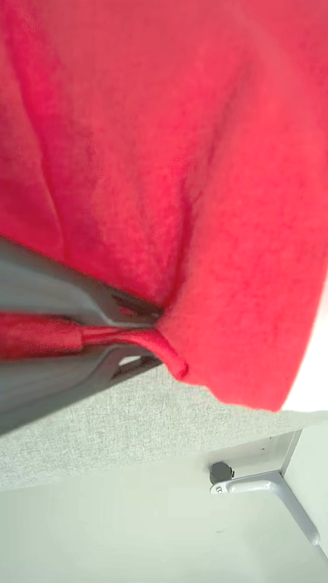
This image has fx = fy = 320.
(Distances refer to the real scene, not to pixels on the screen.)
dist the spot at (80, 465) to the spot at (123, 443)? 0.030 m
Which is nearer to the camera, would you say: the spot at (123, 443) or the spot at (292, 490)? The spot at (123, 443)
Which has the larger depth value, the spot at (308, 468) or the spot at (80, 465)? The spot at (308, 468)
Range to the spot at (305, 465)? 0.695 m
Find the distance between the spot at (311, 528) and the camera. 0.697 m
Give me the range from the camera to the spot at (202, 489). 0.705 m
